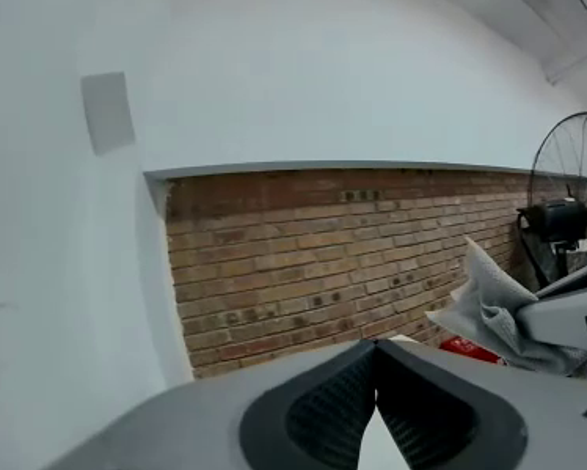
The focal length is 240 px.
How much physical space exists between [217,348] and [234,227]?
44.7 cm

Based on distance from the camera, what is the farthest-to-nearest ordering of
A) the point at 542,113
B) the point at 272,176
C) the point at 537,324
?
the point at 542,113, the point at 272,176, the point at 537,324

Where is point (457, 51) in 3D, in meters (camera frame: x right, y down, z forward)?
(1.078, -1.371, 1.145)

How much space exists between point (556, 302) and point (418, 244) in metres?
1.046

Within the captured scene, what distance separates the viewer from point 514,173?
1233 mm

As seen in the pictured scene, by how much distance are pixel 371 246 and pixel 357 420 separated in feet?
3.150

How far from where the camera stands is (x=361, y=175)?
1038 mm

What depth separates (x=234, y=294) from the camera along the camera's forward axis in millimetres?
896

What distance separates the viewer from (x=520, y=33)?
4.240ft

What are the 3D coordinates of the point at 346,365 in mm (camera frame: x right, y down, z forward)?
(17, 50, 82)

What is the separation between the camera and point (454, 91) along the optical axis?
3.472ft

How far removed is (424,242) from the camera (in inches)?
40.68

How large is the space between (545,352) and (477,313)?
0.058 m

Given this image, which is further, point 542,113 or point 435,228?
point 542,113

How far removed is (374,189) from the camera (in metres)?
1.037

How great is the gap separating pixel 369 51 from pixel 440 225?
100.7 centimetres

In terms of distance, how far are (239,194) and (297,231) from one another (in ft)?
0.888

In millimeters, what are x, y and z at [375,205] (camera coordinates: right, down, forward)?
(371, -138, 1027)

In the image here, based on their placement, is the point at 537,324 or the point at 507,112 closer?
the point at 537,324

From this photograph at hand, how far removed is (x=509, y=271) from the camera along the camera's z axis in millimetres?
1094

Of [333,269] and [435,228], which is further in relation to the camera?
[435,228]

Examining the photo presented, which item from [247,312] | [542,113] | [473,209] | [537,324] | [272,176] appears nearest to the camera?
[537,324]

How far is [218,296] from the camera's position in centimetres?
88.8
